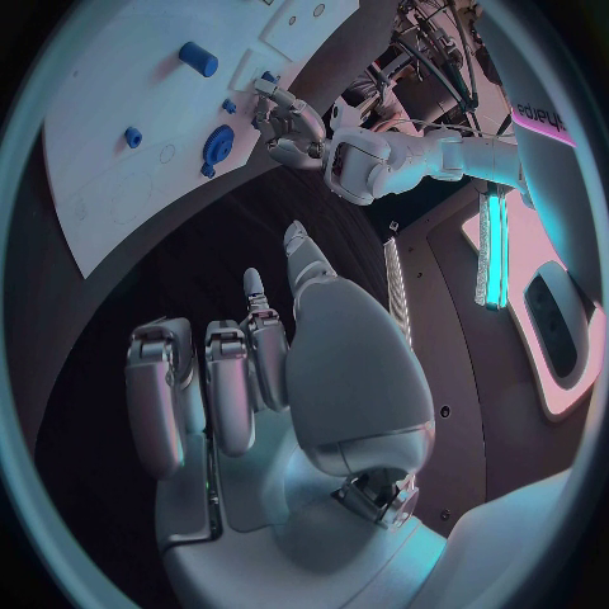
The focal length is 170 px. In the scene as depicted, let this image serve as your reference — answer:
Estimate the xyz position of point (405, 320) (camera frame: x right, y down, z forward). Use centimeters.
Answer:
(121.9, 14.6, 176.0)

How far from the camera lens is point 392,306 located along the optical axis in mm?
2008

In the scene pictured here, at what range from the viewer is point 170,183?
18.8 centimetres

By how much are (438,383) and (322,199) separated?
171.7cm

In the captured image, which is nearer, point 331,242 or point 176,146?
point 176,146

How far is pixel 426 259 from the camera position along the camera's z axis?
6.302 feet

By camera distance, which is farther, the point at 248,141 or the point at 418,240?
the point at 418,240

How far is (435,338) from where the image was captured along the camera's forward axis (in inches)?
52.62

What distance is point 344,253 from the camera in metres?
1.475

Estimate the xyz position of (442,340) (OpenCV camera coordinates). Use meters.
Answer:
(1.336, 0.271, 1.271)

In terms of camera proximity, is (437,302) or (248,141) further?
(437,302)

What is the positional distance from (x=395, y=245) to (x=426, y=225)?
629 millimetres

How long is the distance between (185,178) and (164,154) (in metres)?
0.078

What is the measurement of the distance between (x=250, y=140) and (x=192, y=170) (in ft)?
0.512

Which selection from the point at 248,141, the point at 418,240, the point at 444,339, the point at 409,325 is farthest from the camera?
the point at 418,240

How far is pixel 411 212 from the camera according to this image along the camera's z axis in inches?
100.36

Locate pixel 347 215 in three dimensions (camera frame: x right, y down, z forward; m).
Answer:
(0.574, -0.870, 1.931)

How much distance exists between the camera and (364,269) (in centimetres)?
173.4

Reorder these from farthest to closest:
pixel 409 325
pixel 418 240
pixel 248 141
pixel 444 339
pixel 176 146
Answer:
pixel 418 240 > pixel 409 325 > pixel 444 339 > pixel 248 141 > pixel 176 146

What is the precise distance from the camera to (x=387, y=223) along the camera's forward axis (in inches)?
111.27

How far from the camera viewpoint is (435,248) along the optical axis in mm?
1875

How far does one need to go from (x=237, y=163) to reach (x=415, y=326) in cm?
192.4

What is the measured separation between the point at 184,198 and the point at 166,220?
0.050 m
